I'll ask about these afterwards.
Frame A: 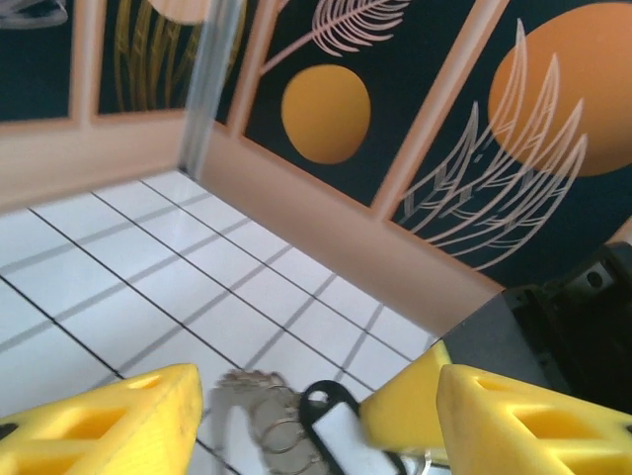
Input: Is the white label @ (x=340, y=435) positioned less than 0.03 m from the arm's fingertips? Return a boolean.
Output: false
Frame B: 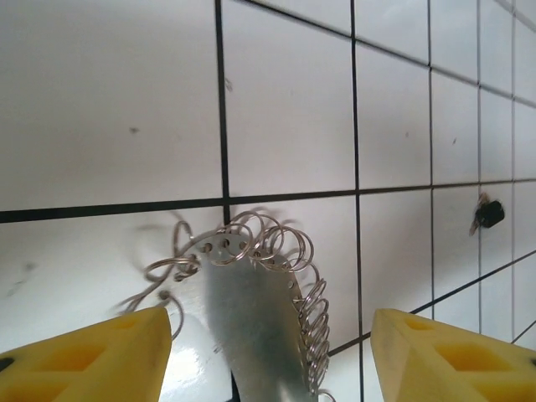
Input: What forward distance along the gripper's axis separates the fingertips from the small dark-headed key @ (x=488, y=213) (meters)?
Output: 0.228 m from the fingertips.
